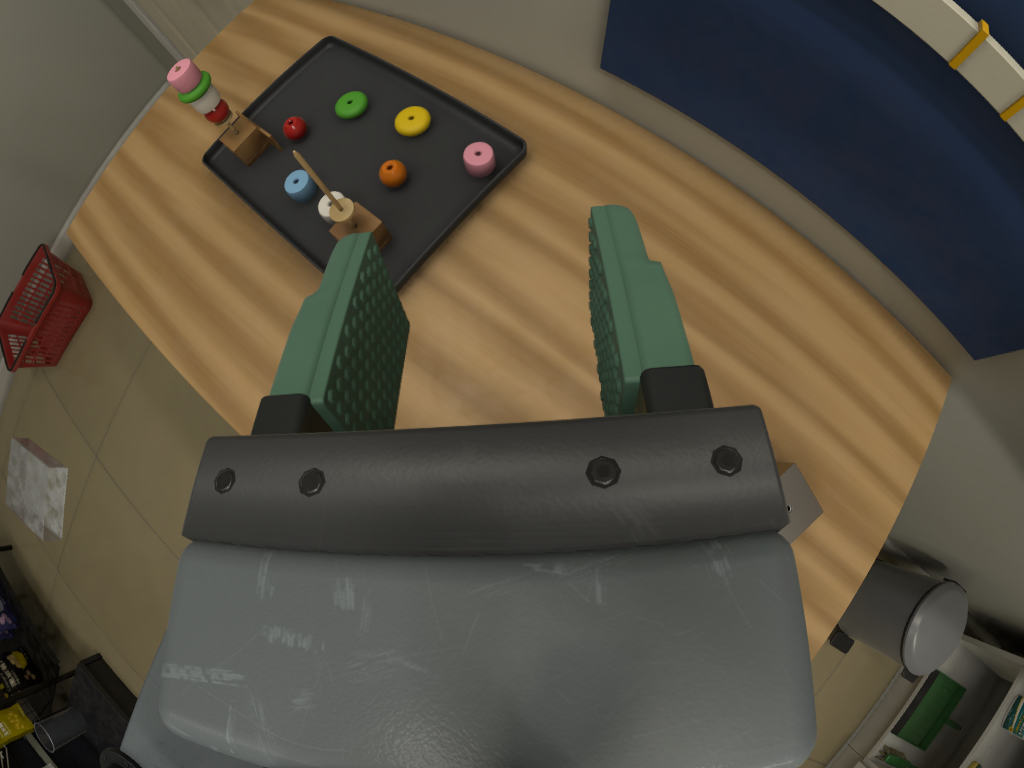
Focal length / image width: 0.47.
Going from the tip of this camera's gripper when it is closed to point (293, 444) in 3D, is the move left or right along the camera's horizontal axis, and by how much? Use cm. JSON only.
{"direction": "left", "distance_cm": 2.9}

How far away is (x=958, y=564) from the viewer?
76.2 cm

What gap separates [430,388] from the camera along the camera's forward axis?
1.342 feet

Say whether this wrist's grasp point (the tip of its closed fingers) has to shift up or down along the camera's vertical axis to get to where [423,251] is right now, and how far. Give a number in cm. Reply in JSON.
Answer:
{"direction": "up", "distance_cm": 8.6}

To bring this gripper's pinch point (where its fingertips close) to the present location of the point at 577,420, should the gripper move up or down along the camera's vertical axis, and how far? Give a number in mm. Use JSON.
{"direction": "down", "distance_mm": 36}

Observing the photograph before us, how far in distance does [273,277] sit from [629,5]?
40.6 centimetres

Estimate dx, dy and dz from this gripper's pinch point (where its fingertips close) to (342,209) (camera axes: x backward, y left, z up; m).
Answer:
(-0.226, 0.131, 0.110)

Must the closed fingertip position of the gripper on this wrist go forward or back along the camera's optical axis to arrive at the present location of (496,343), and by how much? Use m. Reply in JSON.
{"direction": "forward", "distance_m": 0.284}

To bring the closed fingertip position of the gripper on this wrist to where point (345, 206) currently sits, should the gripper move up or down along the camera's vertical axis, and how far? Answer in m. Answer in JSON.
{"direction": "up", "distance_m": 0.114}

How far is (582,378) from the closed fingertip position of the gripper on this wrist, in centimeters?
28.6

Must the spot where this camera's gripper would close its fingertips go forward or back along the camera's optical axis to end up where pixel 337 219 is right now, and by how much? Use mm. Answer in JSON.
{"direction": "forward", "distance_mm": 227}

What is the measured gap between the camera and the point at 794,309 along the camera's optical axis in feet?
1.323

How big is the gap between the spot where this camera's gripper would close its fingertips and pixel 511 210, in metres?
0.325

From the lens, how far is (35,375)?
4.278ft

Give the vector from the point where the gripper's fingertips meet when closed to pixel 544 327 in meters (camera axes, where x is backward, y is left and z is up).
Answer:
(-0.283, -0.034, 0.018)

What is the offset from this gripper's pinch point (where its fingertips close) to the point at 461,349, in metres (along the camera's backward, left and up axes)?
(-0.284, 0.037, -0.001)

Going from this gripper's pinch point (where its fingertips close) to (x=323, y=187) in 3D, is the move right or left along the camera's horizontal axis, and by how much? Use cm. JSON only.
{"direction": "left", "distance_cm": 13.3}

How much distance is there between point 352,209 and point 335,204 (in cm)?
1.6

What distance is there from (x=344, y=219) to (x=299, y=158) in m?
0.083

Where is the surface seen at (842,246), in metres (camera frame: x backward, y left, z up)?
(-0.383, -0.327, 0.136)
